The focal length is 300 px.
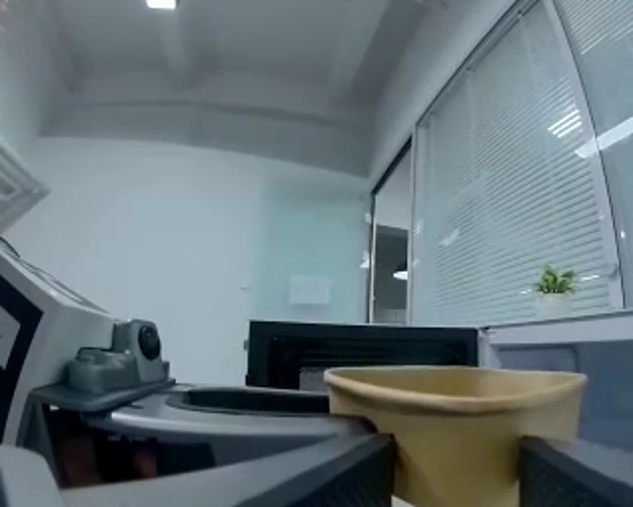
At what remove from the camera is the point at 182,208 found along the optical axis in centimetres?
246.8

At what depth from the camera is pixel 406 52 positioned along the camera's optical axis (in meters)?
2.20

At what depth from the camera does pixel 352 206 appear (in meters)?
2.58

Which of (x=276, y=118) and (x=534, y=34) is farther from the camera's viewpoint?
(x=276, y=118)

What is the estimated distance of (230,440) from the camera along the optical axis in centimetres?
9.9

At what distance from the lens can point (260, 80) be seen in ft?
9.46

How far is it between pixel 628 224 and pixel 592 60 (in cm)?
49.1

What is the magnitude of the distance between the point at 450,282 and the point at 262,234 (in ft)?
5.43

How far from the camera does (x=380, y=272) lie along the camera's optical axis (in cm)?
245.0

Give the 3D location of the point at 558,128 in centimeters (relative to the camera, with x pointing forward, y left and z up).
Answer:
(61.8, -61.6, 37.6)

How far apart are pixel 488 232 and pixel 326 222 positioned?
169.9 centimetres

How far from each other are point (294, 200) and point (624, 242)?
2.32 m

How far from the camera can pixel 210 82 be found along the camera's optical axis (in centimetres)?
283.1

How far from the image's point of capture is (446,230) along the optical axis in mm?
1197

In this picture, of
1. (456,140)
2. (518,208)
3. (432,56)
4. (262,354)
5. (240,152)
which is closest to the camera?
(262,354)

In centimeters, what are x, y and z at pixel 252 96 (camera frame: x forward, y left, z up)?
(281.6, 64.8, 140.7)
